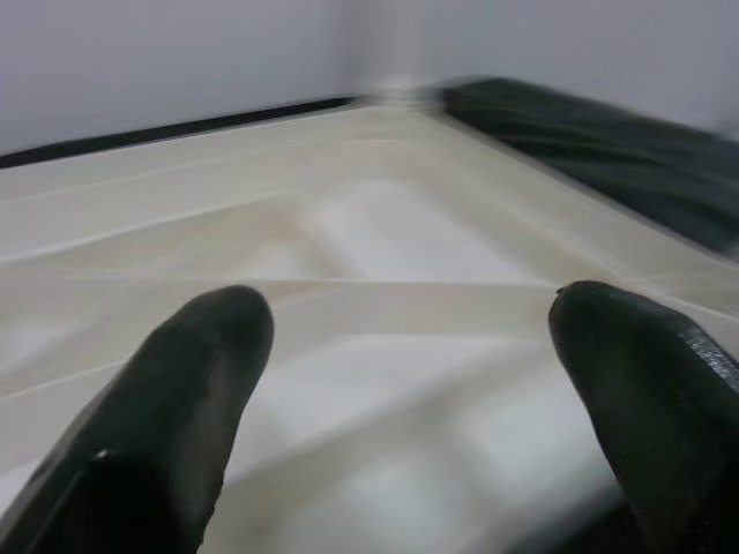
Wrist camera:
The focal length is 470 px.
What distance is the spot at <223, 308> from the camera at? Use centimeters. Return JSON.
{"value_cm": 8.2}
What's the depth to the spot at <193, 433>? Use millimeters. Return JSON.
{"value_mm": 61}
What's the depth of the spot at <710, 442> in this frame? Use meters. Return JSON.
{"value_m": 0.059}
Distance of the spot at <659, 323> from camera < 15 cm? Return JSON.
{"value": true}
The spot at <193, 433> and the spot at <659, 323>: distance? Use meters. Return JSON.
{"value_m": 0.071}
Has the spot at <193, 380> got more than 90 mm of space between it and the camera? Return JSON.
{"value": false}
